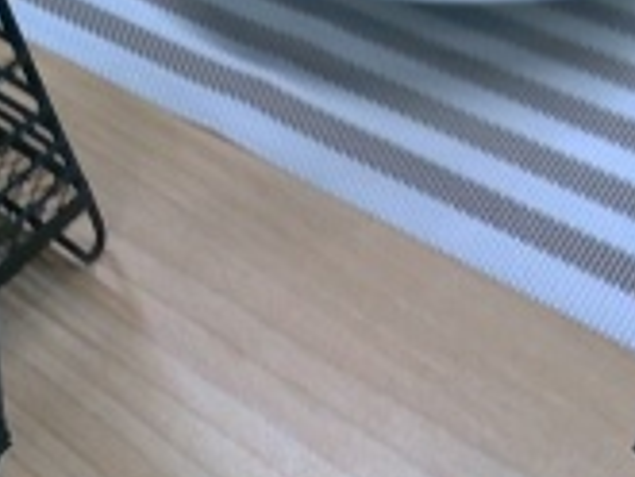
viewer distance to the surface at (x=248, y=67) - 10.5 inches
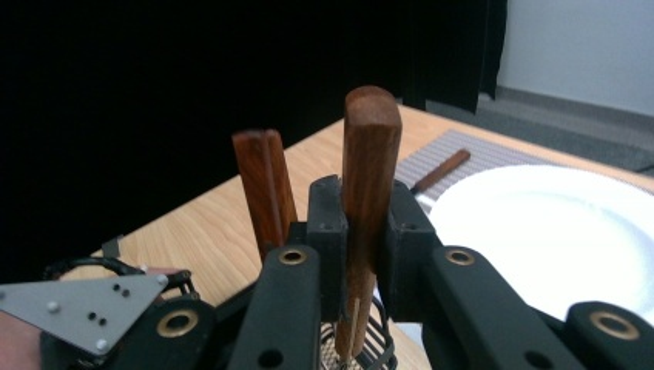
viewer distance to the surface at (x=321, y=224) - 3.1 inches
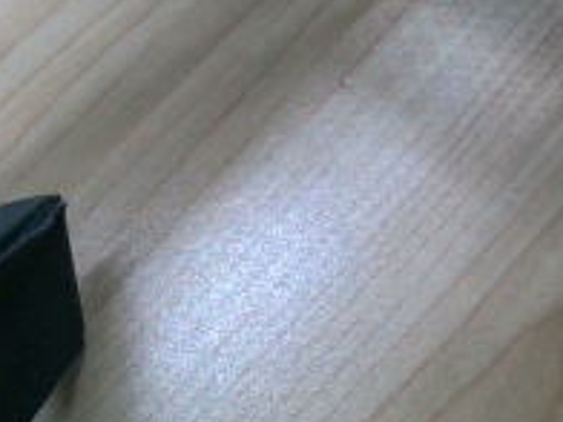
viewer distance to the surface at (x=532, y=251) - 5.0 inches
